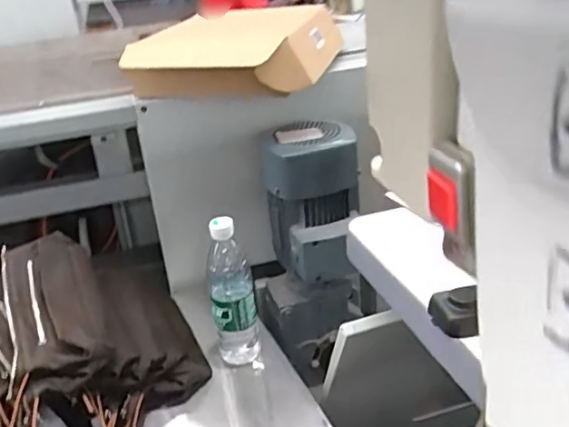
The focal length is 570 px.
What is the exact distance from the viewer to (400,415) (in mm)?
1095

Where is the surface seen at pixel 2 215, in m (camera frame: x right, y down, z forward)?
(-0.501, 0.004, 0.992)

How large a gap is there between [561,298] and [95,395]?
68.6 cm

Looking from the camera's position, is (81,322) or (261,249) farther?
(261,249)

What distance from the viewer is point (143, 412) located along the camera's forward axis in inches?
30.13

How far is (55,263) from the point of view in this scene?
2.675 ft

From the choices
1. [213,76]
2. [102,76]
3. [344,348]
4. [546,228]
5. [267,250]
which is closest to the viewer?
[546,228]

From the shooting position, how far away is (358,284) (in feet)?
3.521

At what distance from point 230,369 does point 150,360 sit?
0.476 ft

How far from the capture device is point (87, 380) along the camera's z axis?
70.3 cm

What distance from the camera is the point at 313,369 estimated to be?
1.041 metres

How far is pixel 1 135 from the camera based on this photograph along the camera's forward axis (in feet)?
2.991

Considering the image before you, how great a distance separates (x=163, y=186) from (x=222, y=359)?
32.2 centimetres

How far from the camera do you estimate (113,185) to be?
1.005m

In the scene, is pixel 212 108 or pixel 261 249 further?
pixel 261 249

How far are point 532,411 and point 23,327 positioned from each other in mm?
706

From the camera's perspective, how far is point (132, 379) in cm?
74.7

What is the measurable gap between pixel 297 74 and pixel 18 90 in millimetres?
470

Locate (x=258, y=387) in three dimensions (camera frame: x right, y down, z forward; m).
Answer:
(-0.039, 0.256, 0.841)

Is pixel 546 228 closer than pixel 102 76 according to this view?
Yes

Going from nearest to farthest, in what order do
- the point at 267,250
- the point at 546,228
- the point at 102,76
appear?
the point at 546,228, the point at 102,76, the point at 267,250

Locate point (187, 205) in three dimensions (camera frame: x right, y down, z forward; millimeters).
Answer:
(-171, -14, 999)

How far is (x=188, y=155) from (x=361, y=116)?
0.975 ft
